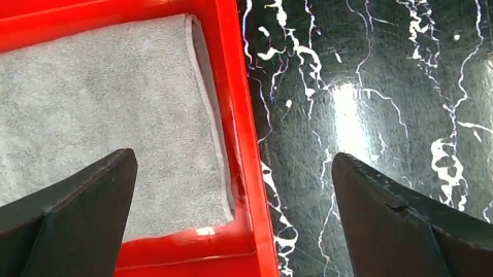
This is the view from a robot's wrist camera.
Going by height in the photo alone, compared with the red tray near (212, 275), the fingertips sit higher.
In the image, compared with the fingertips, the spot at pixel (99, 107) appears higher.
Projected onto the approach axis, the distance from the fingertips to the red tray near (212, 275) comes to 1.3 inches.
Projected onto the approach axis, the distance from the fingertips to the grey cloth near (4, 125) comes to 5.4 inches.
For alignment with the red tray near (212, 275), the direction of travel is left.
